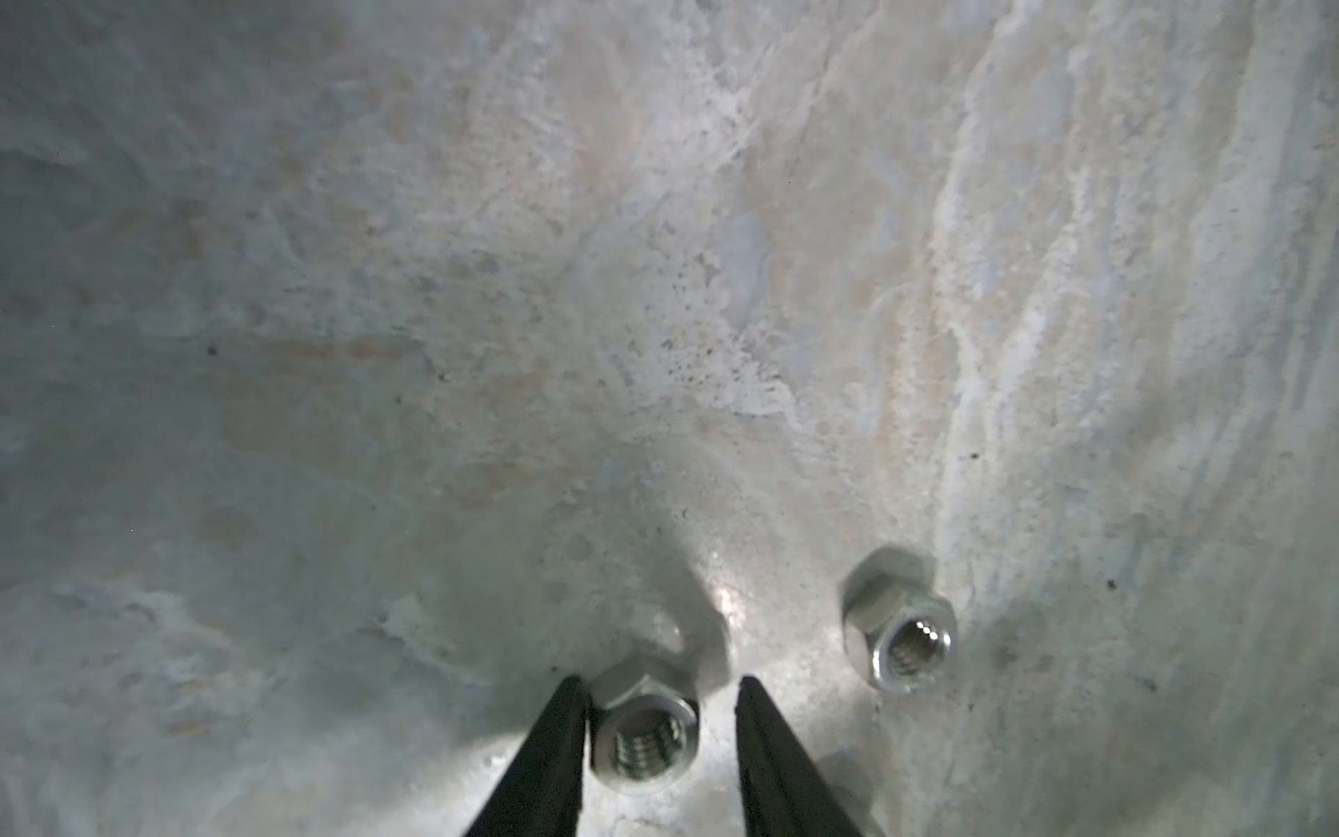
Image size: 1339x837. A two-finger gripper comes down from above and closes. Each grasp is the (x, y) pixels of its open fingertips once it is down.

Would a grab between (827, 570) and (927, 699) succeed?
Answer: Yes

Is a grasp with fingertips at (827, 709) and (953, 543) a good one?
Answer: Yes

